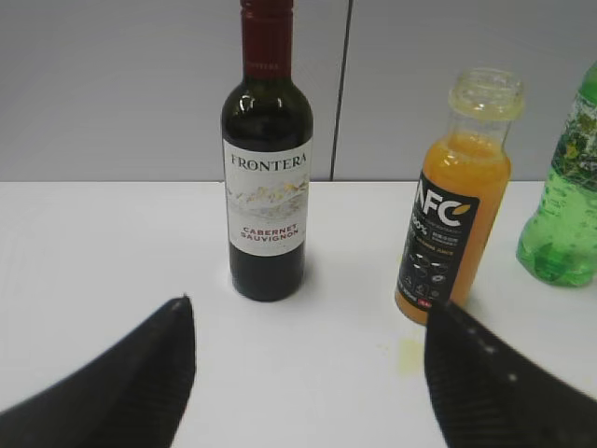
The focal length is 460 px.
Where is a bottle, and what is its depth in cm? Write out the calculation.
Pixel: (266, 112)
Edges: (223, 150), (311, 150)
Size in the image = 311 - 223 = 88 px
Actual size: about 6.1 cm
Depth = focal length * actual size / size in the image = 460 * 6.1 / 88 = 31.9 cm
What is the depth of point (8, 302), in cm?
37.0
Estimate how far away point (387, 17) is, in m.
0.433
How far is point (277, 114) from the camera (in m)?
0.292
